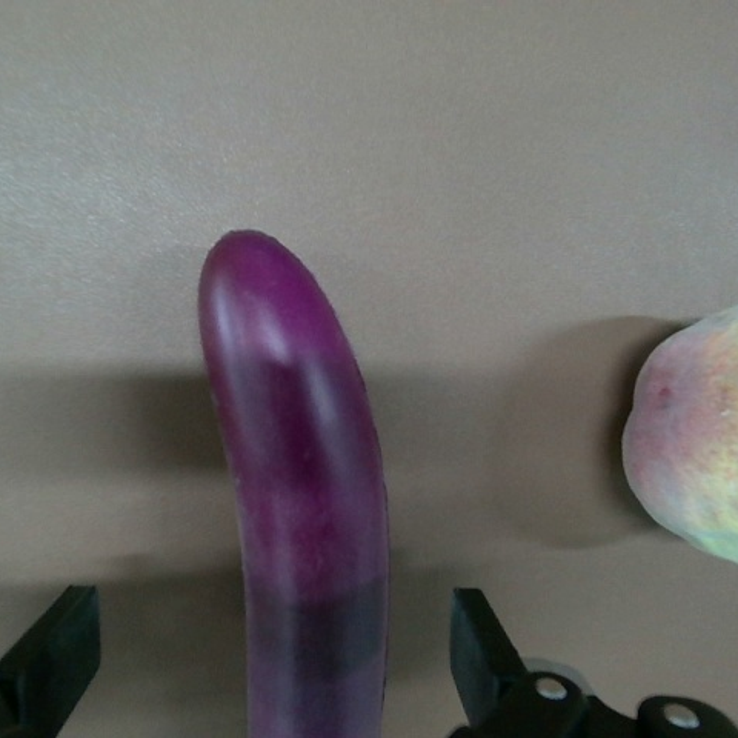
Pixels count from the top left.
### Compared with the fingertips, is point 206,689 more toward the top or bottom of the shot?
bottom

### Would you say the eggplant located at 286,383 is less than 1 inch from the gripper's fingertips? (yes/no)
no

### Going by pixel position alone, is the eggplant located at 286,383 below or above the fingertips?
above

